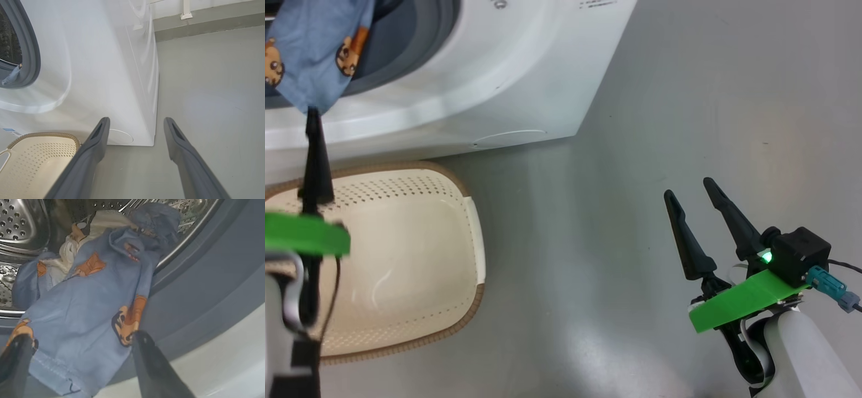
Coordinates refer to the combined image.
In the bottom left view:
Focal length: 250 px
Prompt: Quick one: point <203, 385> or point <168, 338>, which is farther out from the camera?
[A] point <203, 385> [B] point <168, 338>
Response: A

Prompt: What's the depth to point <235, 240>?
[A] 7 centimetres [B] 16 centimetres [C] 3 centimetres
Response: B

Prompt: Please estimate how far point <201, 269> lies from point <200, 312>.
[A] 1 centimetre [B] 2 centimetres [C] 3 centimetres
Response: C

